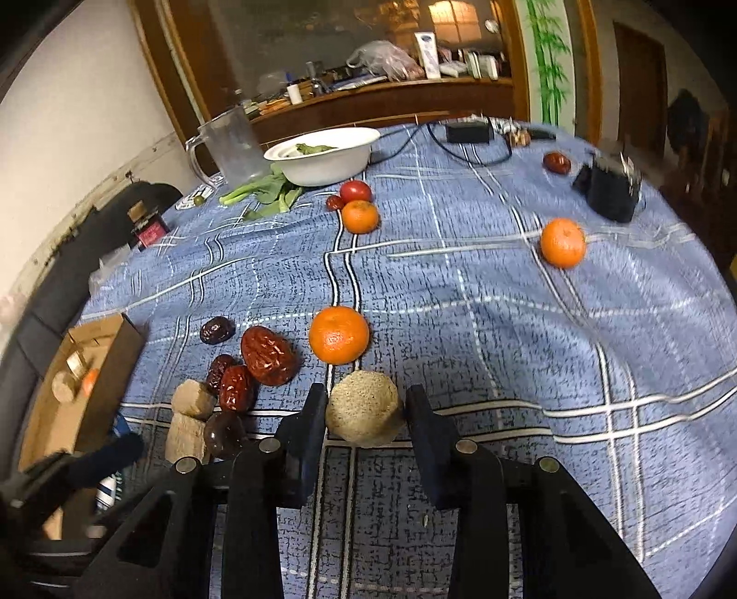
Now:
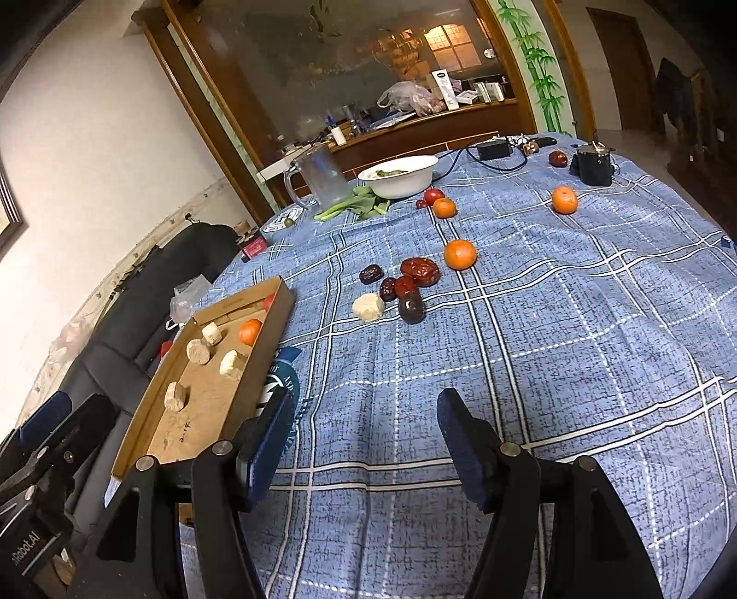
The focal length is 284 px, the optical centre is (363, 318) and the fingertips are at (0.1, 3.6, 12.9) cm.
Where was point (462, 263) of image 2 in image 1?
[334, 356]
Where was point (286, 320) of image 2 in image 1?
[131, 370]
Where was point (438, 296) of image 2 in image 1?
[280, 414]
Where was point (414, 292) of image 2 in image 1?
[243, 401]
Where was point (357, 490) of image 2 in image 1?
out of view
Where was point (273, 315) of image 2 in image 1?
[111, 365]
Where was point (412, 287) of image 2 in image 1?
[245, 389]
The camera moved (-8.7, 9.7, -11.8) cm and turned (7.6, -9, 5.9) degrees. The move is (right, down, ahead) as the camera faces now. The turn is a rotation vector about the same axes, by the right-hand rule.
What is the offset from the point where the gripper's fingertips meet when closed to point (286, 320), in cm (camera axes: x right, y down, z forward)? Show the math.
In image 1: (131, 370)
Lens distortion: too large to triangulate
Estimated depth ≈ 34.0 cm
Right of the camera ≈ -9.5 cm
Down from the camera ≈ 0.3 cm
Offset = (right, down, depth) - fingertips = (-9.5, 0.3, 34.0) - (0.1, 3.6, 12.9) = (-9.6, -3.3, 21.1) cm
Would the fingertips close on that exact spot? no
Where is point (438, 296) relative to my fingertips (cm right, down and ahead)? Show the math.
In image 1: (280, 414)
Lens distortion: small
Without the rotation = (280, 414) rotated by (-7.6, 9, -5.9) degrees = (336, 461)
Shift in y = 461 - 296 = 165 px
Pixels from centre = 461 - 318 = 143 px
Depth = (focal length * move down - pixels from centre * move ahead) / shift = (284 * 9.7 - 143 * (-11.8)) / 165 = (2754.8 - (-1687.4)) / 165 = 4442.2 / 165 = 26.9 cm
Right of the camera ≈ 7.3 cm
Down from the camera ≈ -2.2 cm
Offset = (right, down, depth) - fingertips = (7.3, -2.2, 26.9) - (0.1, 3.6, 12.9) = (7.2, -5.8, 14.0) cm
Would the fingertips close on that exact spot? no
